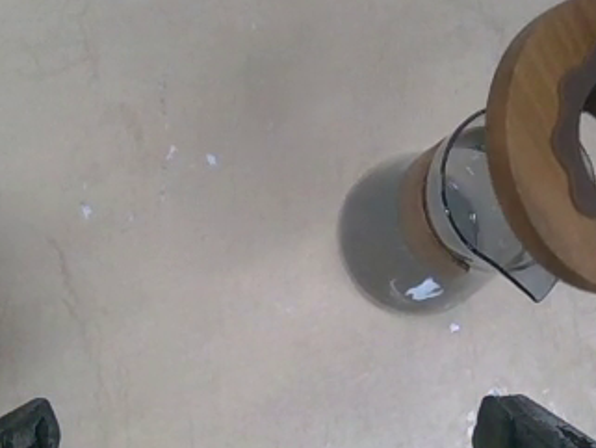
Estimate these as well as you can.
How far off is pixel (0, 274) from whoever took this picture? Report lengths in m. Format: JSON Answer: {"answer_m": 0.40}
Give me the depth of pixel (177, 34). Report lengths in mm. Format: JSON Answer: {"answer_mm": 446}
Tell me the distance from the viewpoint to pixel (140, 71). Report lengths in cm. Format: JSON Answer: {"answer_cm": 44}
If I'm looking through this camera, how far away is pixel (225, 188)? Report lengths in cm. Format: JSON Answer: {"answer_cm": 44}
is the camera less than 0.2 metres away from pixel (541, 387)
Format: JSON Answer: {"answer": false}
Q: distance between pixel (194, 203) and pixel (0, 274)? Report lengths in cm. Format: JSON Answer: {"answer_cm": 10}
